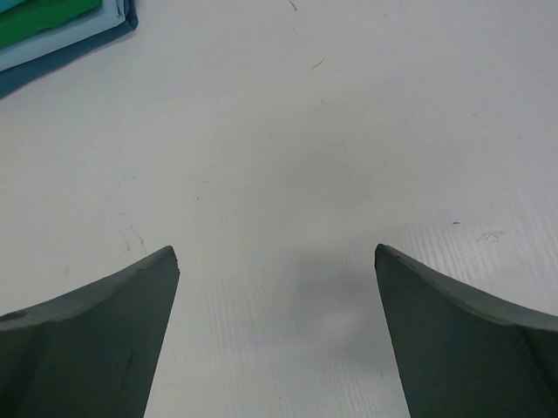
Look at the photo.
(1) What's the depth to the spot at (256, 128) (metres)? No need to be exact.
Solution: 0.30 metres.
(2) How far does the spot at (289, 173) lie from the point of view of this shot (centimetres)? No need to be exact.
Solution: 29 centimetres.
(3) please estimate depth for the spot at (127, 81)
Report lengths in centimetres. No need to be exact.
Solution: 36 centimetres.
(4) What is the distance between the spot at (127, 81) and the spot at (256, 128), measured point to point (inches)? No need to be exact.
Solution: 7 inches.
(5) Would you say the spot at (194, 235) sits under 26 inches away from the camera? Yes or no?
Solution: Yes.
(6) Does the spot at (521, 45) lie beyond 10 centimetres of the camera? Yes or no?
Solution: Yes.
